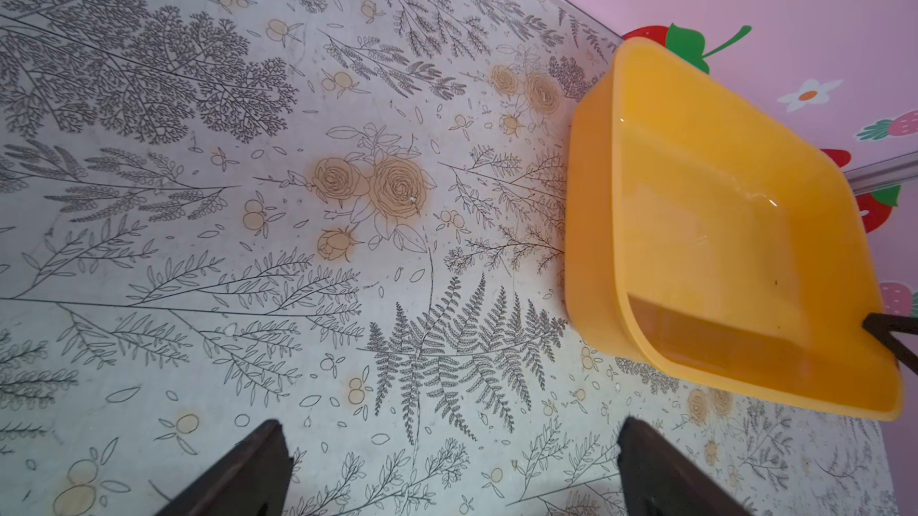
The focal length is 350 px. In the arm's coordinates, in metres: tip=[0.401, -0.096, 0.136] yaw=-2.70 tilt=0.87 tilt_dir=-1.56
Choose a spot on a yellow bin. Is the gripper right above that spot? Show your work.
Yellow bin: at (721, 284)
Spot straight below the gripper: (366, 384)
Gap right in the image ≈ 0.354 m
Gap up in the image ≈ 0.074 m
Image right, in the arm's axes = (cos(yaw), sin(yaw)) = (cos(-2.70), sin(-2.70)) = (-0.904, -0.427)
Image up, in the arm's axes = (-sin(yaw), cos(yaw)) = (0.427, -0.904)
Move = gap right × image right + gap up × image up = 0.354 × (-0.904, -0.427) + 0.074 × (0.427, -0.904) = (-0.288, -0.218) m
Target = tip + move = (0.401, -0.096) + (-0.288, -0.218) = (0.113, -0.314) m
Distance to move = √((-0.288)² + (-0.218)²) = 0.361 m
Lined up (within 0.02 m)? 0.361 ≥ 0.02, so no
